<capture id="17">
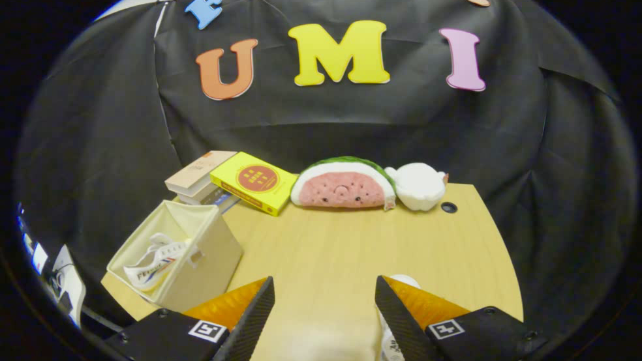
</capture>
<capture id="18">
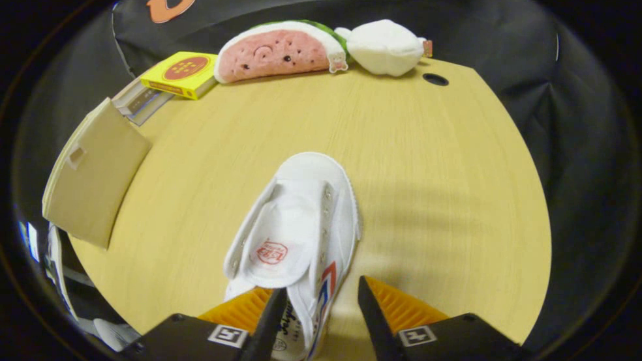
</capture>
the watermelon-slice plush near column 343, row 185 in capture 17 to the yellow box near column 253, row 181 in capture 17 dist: 0.29 m
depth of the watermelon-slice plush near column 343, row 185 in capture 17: 0.56 m
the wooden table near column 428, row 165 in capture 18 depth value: 0.23 m
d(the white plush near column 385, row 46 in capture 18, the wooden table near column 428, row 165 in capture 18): 0.25 m
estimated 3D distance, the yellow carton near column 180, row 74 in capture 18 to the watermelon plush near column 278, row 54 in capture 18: 0.32 m
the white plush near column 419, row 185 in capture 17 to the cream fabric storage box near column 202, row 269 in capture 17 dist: 0.55 m
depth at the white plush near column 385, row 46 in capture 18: 0.28 m
